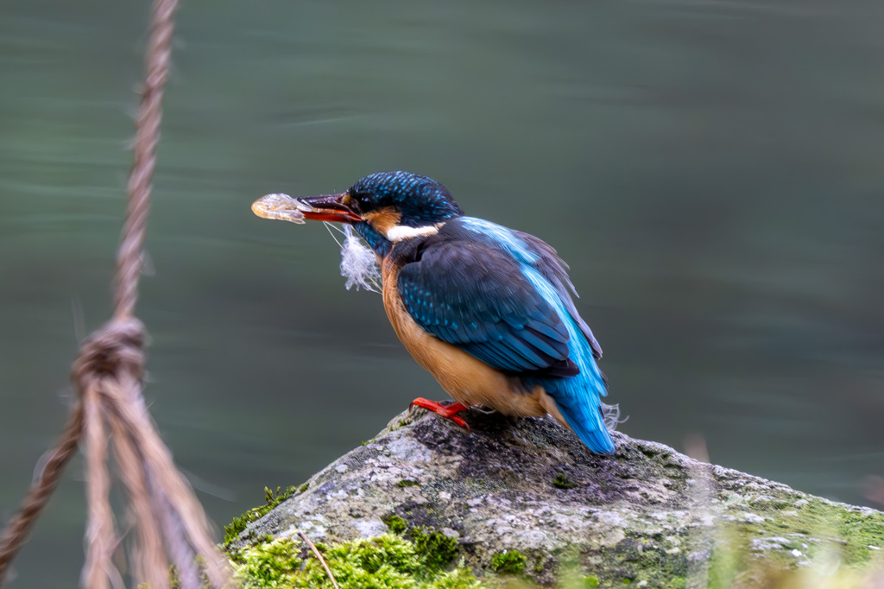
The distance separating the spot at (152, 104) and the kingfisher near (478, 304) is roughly 16.9 cm.
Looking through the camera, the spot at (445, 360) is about 44.7 cm away.
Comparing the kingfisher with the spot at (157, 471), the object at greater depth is the kingfisher.
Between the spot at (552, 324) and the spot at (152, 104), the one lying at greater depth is the spot at (552, 324).
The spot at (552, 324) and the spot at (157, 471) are 17.9 cm apart.
